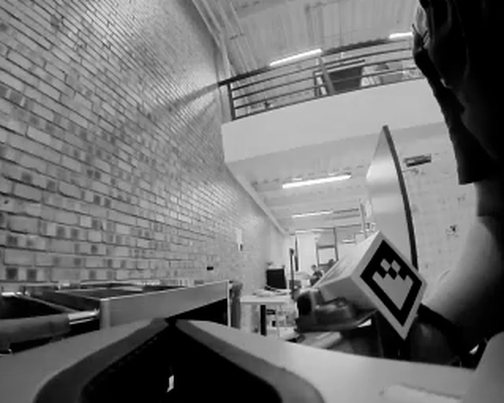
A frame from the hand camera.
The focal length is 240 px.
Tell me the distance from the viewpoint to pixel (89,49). roughly 0.97 m
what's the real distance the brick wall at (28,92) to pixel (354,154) roughly 3.60 m
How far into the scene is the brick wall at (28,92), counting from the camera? roughly 0.62 m
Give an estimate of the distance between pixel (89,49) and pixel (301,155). roughly 2.74 m
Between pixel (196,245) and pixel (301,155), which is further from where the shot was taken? pixel (301,155)
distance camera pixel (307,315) roughly 0.23 m
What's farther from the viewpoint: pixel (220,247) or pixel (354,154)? pixel (354,154)
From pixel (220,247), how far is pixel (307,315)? roughly 2.42 m
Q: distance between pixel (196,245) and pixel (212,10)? roughly 4.17 m
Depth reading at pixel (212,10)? roughly 3.66 m
